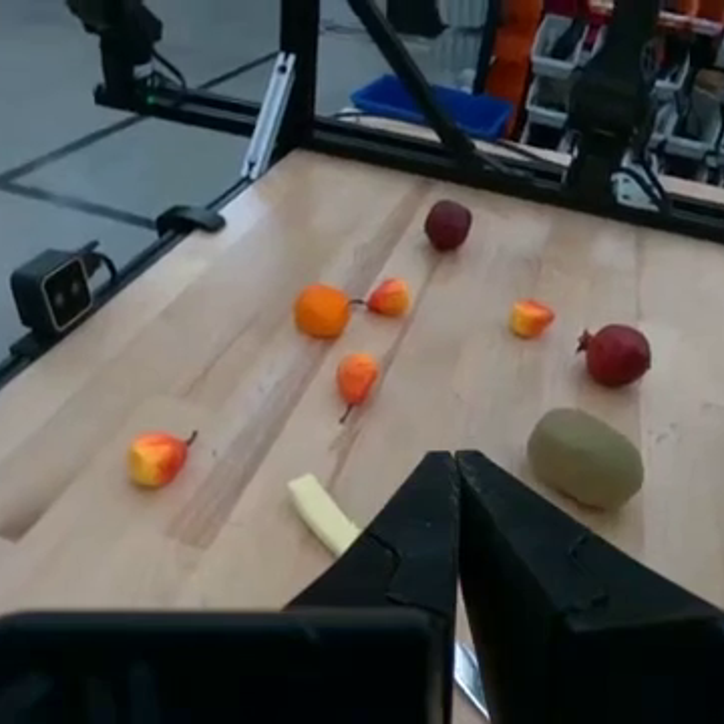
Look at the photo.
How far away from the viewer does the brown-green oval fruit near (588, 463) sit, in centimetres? 38.5
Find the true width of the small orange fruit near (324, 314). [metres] 0.042
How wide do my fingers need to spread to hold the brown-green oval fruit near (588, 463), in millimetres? 48
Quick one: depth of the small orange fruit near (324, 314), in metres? 0.501
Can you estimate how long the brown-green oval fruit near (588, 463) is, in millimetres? 70
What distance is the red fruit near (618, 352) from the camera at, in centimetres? 48.5
